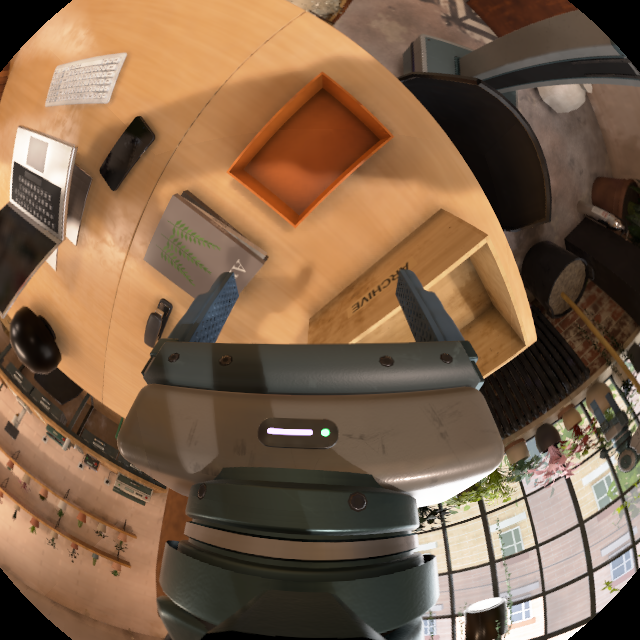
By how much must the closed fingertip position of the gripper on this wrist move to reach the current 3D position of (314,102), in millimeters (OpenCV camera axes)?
(-5, -301, 102)

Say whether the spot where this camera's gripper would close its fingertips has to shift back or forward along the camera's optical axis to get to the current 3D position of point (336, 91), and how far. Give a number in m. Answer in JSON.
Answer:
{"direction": "forward", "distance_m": 0.065}

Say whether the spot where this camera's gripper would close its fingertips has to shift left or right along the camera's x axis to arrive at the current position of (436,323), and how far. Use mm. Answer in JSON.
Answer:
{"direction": "right", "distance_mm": 58}

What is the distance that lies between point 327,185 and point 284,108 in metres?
0.146

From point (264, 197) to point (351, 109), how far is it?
18.9 cm

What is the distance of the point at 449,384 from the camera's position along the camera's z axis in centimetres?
6.3

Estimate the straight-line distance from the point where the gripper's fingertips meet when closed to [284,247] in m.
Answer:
0.282

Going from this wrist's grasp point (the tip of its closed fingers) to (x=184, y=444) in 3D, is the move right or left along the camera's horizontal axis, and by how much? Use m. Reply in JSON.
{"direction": "left", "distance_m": 0.031}

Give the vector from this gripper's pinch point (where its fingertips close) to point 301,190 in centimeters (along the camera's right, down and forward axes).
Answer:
(-2.7, -18.2, 19.1)

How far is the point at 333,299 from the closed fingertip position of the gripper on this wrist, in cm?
31.6

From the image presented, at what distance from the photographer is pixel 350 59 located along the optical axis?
0.215 metres

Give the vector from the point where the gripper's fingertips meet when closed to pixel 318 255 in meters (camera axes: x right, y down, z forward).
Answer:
(0.000, -0.090, 0.264)

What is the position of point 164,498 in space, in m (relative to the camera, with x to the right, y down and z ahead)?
(-1.920, 2.204, 1.999)

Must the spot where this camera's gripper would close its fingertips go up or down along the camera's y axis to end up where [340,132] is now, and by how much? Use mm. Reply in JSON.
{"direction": "up", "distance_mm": 260}

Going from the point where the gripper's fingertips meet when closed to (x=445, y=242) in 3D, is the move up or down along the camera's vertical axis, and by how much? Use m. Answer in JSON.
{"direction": "up", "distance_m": 0.085}

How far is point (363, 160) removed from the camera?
0.268 m

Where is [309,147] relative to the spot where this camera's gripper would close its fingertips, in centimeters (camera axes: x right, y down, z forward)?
(-1.3, -23.9, 14.8)

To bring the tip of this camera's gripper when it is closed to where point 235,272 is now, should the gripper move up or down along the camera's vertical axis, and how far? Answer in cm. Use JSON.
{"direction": "up", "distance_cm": 5.6}

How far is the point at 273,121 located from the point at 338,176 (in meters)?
0.137

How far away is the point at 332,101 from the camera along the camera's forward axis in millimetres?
262
